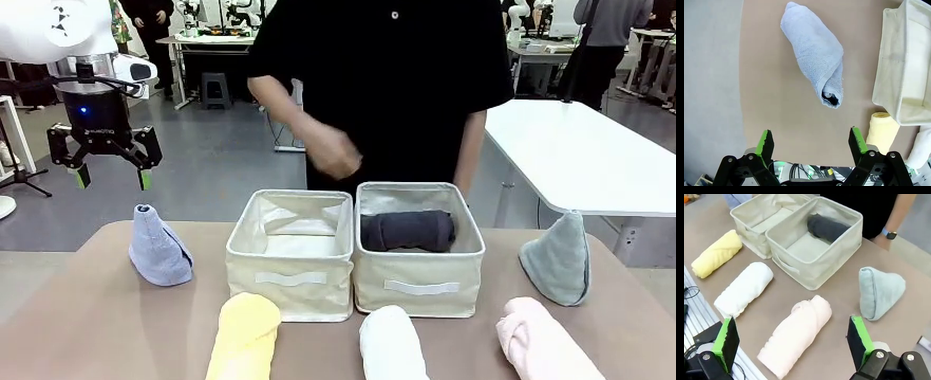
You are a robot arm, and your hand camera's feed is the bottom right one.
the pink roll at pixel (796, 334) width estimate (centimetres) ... 9.8
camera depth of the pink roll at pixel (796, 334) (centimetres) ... 49.9
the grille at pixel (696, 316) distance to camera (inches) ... 32.5
